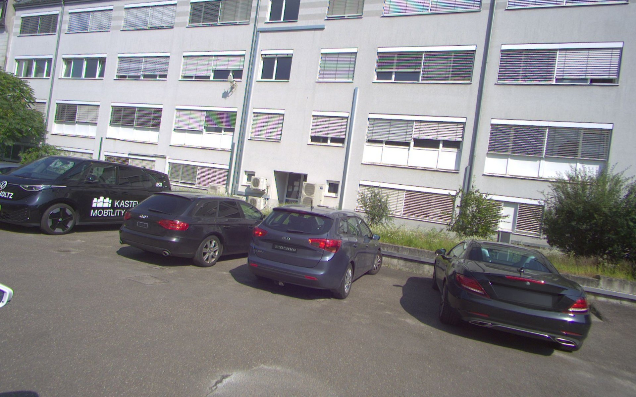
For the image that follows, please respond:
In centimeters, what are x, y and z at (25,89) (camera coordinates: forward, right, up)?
(2085, -1875, 724)

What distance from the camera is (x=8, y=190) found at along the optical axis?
24.4 feet

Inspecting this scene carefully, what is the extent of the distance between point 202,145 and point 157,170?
3346mm

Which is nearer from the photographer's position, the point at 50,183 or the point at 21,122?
the point at 50,183

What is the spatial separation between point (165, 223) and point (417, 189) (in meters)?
11.3

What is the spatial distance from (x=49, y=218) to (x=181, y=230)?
4.02m

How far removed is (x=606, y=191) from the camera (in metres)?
8.67

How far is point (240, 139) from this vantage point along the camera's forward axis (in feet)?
57.6

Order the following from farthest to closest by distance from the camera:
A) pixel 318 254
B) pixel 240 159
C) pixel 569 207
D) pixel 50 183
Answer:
pixel 240 159 > pixel 569 207 > pixel 50 183 > pixel 318 254

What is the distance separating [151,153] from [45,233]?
1307cm

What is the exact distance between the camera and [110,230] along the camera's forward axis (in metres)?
9.37

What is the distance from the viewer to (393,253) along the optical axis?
9456 millimetres

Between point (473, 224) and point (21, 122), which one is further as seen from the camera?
point (21, 122)

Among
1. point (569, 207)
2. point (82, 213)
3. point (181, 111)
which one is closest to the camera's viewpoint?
point (82, 213)

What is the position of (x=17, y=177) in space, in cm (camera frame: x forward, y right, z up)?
(748, -692, 67)

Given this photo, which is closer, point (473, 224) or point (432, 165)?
point (473, 224)

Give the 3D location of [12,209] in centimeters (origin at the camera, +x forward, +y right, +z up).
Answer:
(720, -676, -5)

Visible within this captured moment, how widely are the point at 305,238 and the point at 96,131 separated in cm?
2214

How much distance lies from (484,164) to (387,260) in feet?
23.8

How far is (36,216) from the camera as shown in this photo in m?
7.25

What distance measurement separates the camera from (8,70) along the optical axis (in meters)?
24.5

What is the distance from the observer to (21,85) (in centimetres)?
2066

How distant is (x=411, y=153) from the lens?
14888 millimetres
